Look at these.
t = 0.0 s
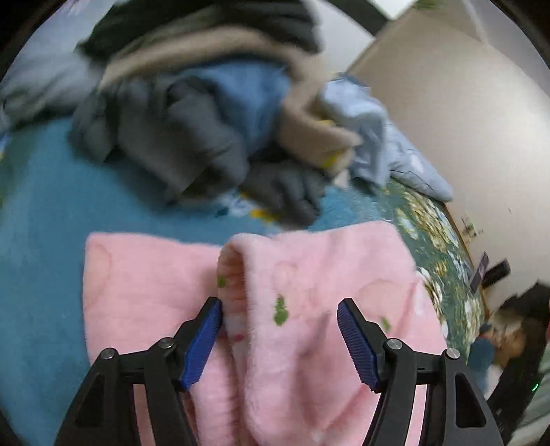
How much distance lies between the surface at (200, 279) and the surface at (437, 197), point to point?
983 millimeters
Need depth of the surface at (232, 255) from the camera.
110 millimeters
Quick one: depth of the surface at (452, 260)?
529 millimeters
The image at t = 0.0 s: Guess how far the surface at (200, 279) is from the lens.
125 millimeters
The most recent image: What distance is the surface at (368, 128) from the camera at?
318 millimeters
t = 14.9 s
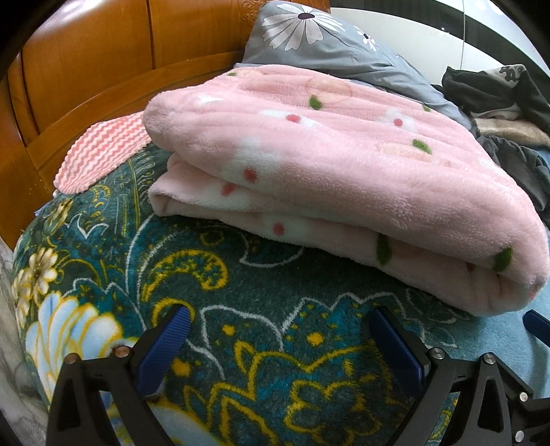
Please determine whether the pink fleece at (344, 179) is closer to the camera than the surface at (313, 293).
yes
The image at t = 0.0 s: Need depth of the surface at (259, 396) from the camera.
73 millimeters
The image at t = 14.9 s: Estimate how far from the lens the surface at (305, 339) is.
95 millimeters
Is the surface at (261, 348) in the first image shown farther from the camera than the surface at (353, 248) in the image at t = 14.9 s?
no
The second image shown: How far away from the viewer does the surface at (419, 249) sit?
94 millimeters
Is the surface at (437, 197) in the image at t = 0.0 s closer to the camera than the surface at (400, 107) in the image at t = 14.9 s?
no
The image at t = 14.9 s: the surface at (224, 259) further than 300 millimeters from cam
no
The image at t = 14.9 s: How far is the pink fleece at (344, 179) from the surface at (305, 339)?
77 millimeters
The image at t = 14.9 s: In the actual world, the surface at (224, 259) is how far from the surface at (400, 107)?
194 millimeters
